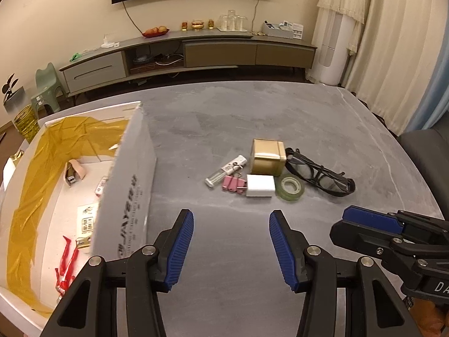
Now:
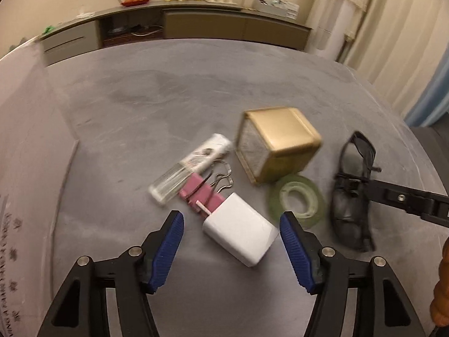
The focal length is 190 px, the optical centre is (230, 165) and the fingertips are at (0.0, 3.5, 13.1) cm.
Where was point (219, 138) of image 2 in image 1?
[240, 157]
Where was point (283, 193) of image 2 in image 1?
[283, 183]
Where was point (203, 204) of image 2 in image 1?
[235, 189]
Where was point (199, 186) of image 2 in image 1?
[231, 180]
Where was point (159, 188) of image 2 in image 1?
[210, 179]
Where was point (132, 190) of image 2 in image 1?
[196, 181]
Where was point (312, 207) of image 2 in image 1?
[298, 189]
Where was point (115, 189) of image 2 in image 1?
[186, 181]
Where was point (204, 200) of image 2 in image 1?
[233, 185]
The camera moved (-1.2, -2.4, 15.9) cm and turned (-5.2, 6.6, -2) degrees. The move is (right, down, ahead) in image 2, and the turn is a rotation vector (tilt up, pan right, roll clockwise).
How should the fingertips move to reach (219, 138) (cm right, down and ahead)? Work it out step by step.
Match in image 1: (240, 157)
Lens distortion: small
Corrected for the turn = (240, 157) rotated by (5.2, -6.6, 2) degrees = (219, 140)
Parallax in y = 140 - 138 = 2 px, too small to triangulate
Depth ≈ 16.7 cm
Right of the camera = (x - centre x) × depth / focal length = (219 - 230) × 16.7 / 190 = -1.0 cm
Down from the camera = (y - centre y) × depth / focal length = (138 - 165) × 16.7 / 190 = -2.4 cm
Offset = (right, down, depth) - fingertips = (-1.0, -2.4, 16.7) - (0.0, 3.5, 13.1) = (-1.0, -5.9, 3.6) cm
Would closing now pinch that exact spot? no
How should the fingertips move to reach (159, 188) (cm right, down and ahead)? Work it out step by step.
Match in image 1: (210, 179)
Lens distortion: too large to triangulate
Depth ≈ 13.5 cm
Right of the camera ≈ -5.4 cm
Down from the camera ≈ 1.8 cm
Offset = (right, down, depth) - fingertips = (-5.4, 1.8, 13.5) - (0.0, 3.5, 13.1) = (-5.4, -1.7, 0.4) cm
Would closing now pinch that exact spot? no
